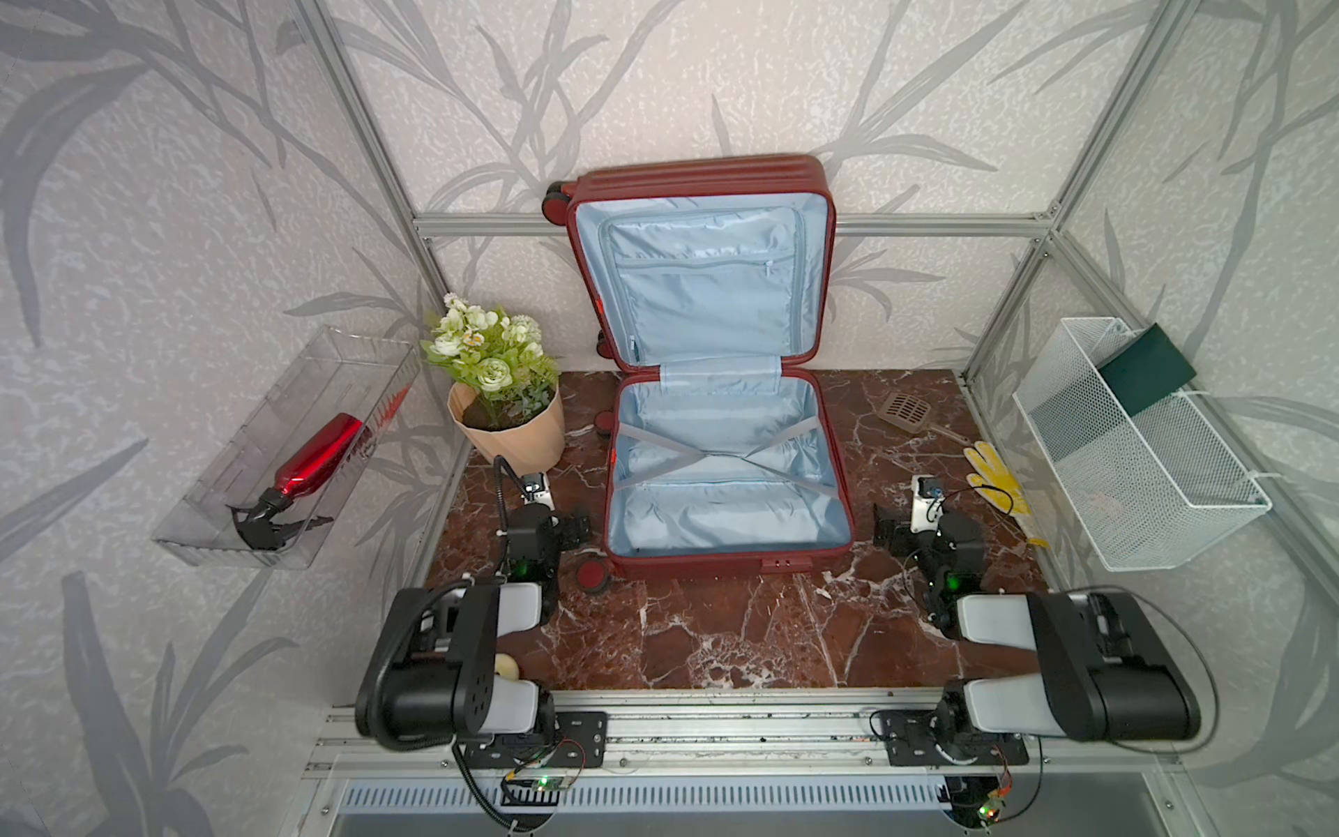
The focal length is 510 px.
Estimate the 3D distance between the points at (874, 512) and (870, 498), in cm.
15.5
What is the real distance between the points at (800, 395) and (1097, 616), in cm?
67.4
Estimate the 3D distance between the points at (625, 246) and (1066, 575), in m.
1.00
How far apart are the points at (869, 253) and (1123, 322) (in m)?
0.44
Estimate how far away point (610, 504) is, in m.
0.89
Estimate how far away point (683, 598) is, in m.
0.89
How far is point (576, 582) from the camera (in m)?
0.87
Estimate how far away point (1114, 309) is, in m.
0.81
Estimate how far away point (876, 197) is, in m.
0.95
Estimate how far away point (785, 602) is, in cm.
88.8
